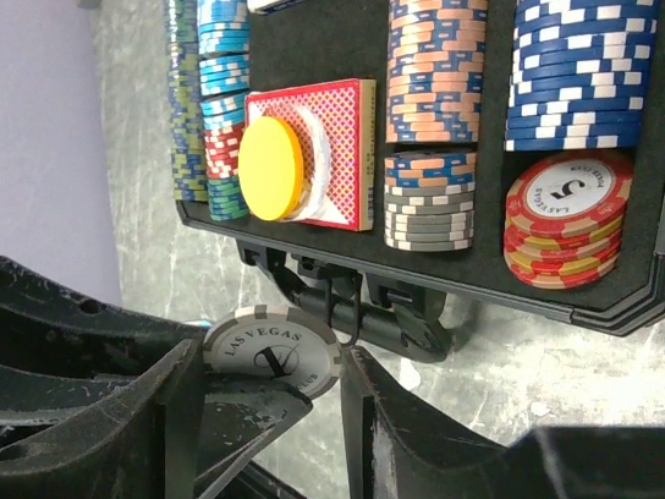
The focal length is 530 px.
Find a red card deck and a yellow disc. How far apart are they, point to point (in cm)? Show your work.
Red card deck: at (344, 135), depth ~ 23.4 cm
Yellow disc: at (269, 166), depth ~ 25.7 cm
Offset in the image plane ~ 3.5 cm
Depth offset = 25.7 - 23.4 = 2.3 cm
Straight-line distance = sqrt(offset in the image plane**2 + depth offset**2) = sqrt(3.5**2 + 2.3**2) = 4.2 cm
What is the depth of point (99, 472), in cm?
6.4
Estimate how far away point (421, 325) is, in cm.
24.9
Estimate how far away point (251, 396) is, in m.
0.15
